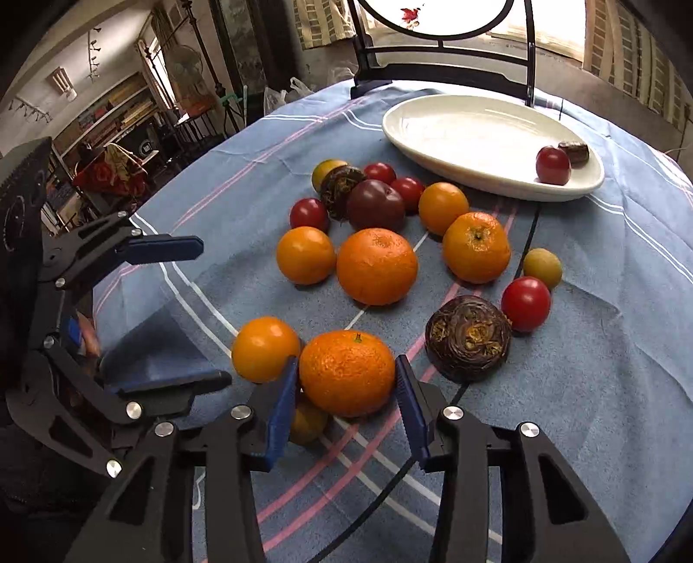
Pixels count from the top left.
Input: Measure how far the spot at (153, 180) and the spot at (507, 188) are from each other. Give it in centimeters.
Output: ~388.2 cm
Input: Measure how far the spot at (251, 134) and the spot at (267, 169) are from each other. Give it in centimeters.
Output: ~21.0 cm
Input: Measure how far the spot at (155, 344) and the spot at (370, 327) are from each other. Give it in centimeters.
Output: ~15.8 cm
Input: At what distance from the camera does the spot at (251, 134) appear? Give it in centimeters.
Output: ~39.8 cm
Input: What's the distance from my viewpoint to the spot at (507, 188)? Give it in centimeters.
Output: ~16.0 cm
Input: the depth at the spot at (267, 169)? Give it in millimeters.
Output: ~273 mm
